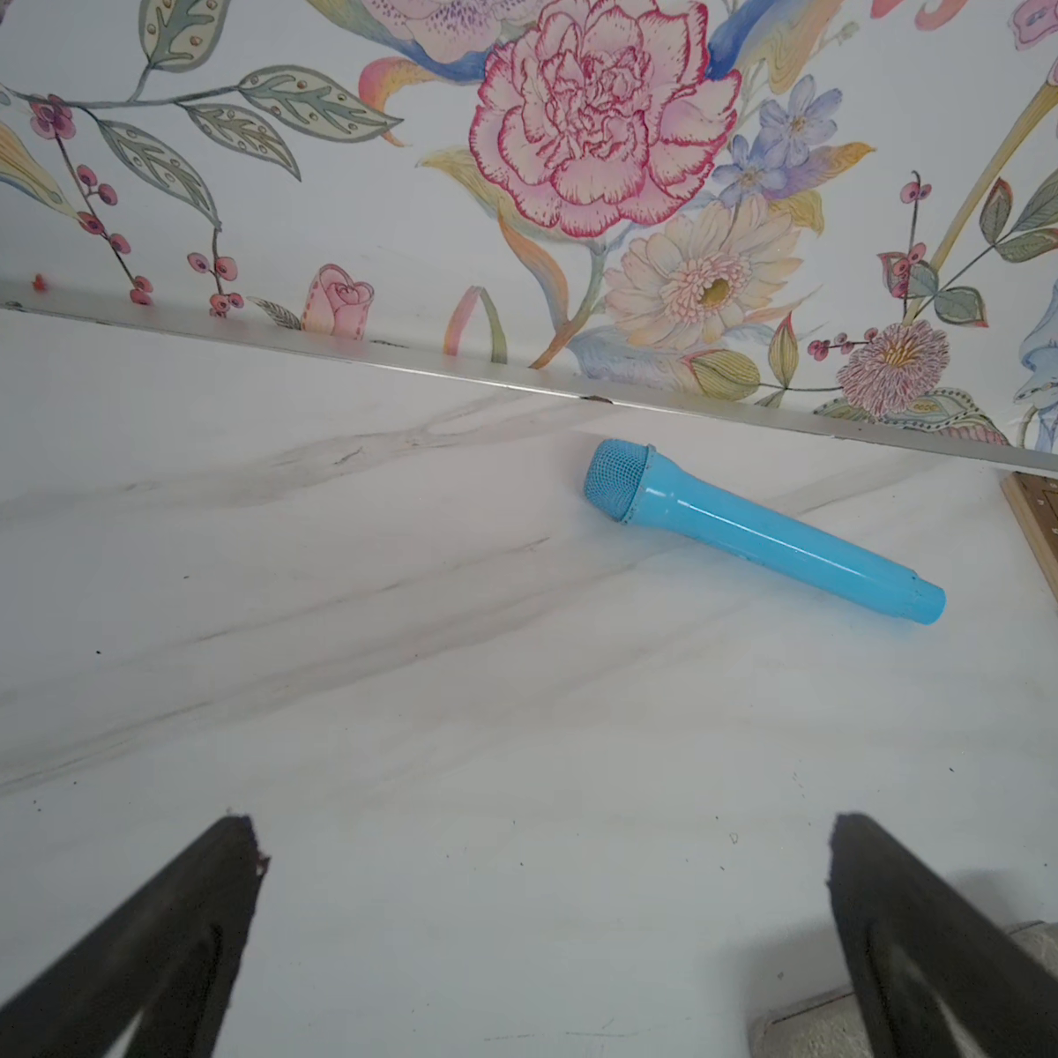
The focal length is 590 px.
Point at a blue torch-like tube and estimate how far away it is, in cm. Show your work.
Position in the image: (638, 487)
Edges: (590, 463), (929, 623)
Apparent size = sqrt((929 - 590)^2 + (623 - 463)^2) = 375 px
Physical size: about 23.0 cm
Depth = focal length * physical size / apparent size = 590 * 23.0 / 375 = 36.2 cm
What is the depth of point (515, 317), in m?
0.45
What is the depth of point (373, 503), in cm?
35.7
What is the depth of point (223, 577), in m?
0.31
